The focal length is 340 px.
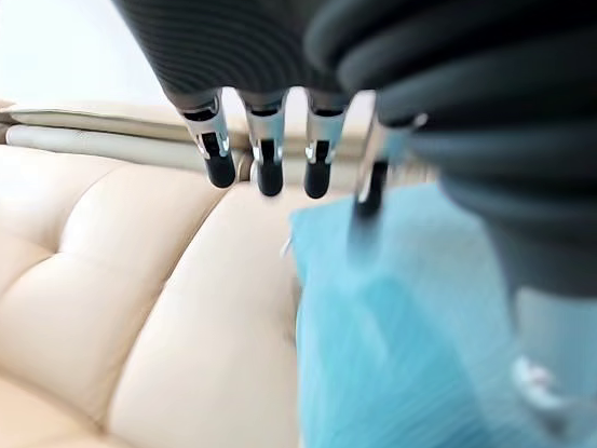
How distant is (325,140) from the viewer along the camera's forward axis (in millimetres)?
171

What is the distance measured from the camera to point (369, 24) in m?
0.049

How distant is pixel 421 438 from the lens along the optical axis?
0.130 meters

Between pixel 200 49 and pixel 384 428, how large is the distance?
0.153 meters

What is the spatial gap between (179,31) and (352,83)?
1.40 inches

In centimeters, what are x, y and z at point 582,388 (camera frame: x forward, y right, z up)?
(10.8, 9.9, -5.7)

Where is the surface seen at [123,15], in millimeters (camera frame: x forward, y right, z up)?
(85, -40, 48)

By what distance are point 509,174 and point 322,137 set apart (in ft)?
0.391

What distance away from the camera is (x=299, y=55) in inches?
2.64

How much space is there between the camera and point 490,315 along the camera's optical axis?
0.131 metres

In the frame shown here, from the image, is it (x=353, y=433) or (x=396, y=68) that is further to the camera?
(x=353, y=433)

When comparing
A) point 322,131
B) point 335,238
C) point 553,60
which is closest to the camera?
point 553,60

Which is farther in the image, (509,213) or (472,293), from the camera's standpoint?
(472,293)

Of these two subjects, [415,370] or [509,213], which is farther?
[415,370]

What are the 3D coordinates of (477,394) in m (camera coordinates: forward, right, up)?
(0.115, 0.065, -0.062)

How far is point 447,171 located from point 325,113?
9.4 centimetres

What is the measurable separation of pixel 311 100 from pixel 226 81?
0.185 feet

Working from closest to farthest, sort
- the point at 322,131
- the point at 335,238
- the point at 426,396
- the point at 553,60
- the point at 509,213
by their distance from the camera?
the point at 553,60
the point at 509,213
the point at 426,396
the point at 322,131
the point at 335,238

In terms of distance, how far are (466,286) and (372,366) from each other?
61 mm

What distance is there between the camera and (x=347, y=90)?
2.75 inches

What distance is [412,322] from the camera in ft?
0.518

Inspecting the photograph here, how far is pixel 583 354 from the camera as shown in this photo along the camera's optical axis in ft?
0.350

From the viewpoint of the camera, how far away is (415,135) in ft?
0.214
